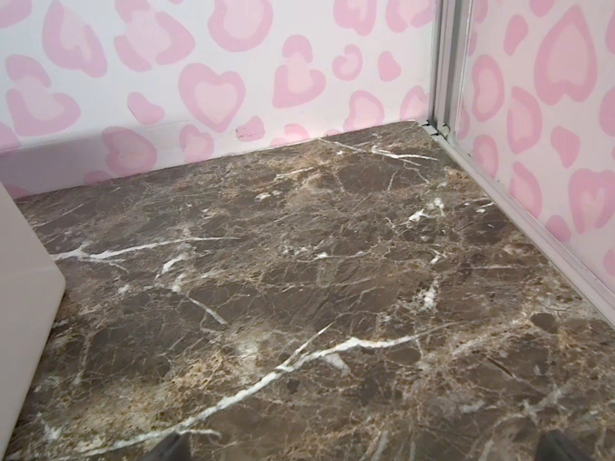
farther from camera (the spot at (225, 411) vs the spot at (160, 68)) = spot at (160, 68)
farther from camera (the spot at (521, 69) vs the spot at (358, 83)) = spot at (358, 83)
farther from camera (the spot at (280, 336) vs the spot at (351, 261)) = spot at (351, 261)
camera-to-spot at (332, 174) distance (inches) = 15
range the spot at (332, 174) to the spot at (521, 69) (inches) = 9
